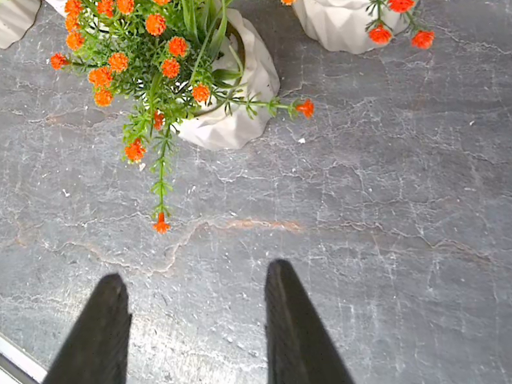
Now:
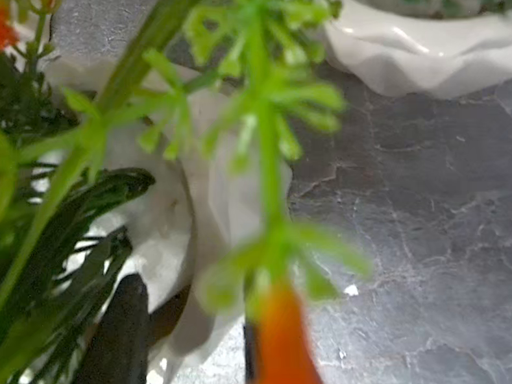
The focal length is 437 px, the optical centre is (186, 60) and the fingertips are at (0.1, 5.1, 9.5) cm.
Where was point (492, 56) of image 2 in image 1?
[359, 12]
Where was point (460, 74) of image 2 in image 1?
[350, 20]
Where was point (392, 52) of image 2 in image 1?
[326, 9]
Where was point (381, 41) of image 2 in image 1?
[321, 1]
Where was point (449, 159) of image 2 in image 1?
[354, 82]
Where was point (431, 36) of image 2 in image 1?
out of view
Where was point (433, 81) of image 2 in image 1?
[340, 23]
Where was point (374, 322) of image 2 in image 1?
[310, 155]
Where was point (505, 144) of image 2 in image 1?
[379, 77]
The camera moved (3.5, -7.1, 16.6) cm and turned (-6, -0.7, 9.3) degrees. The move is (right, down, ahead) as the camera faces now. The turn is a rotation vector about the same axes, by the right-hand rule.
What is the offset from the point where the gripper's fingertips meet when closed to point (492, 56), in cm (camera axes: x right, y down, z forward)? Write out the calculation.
Same point in image 1: (359, 12)
Lens distortion: small
Corrected for the turn = (359, 12) rotated by (6, 0.7, -9.3) degrees = (355, -64)
Shift in x = 355 - 492 = -137 px
Pixels from centre = 355 - 186 = 169 px
Depth = (focal length · move right - pixels from centre · move ahead) / shift = (437 · 3.5 - 169 · 16.6) / (-137) = (1529.5 - 2805.4) / (-137) = -1275.9 / (-137) = 9.3 cm
Right of the camera = (x - centre x) · depth / focal length = (492 - 186) · 9.3 / 437 = 6.5 cm
Down from the camera = (y - centre y) · depth / focal length = (56 - 60) · 9.3 / 437 = -0.1 cm
Offset = (right, down, depth) - fingertips = (6.5, -0.1, 9.3) - (0.1, 5.1, 9.5) = (6.4, -5.2, -0.2) cm
Is that point where the fingertips would close? no
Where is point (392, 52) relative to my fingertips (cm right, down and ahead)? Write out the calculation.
Same point in image 1: (326, 9)
Lens distortion: small
Corrected for the turn = (326, 9) rotated by (6, 0.7, -9.3) degrees = (321, -61)
Shift in y = -61 - 52 = -113 px
Pixels from centre = -61 - 60 = -121 px
Depth = (focal length · move down - pixels from centre · move ahead) / shift = (437 · (-7.1) - (-121) · 16.6) / (-113) = (-3102.7 - (-2008.6)) / (-113) = -1094.1 / (-113) = 9.7 cm
Right of the camera = (x - centre x) · depth / focal length = (392 - 186) · 9.7 / 437 = 4.6 cm
Down from the camera = (y - centre y) · depth / focal length = (52 - 60) · 9.7 / 437 = -0.2 cm
Offset = (right, down, depth) - fingertips = (4.6, -0.2, 9.7) - (0.1, 5.1, 9.5) = (4.5, -5.3, 0.2) cm
Is that point where the fingertips would close? no
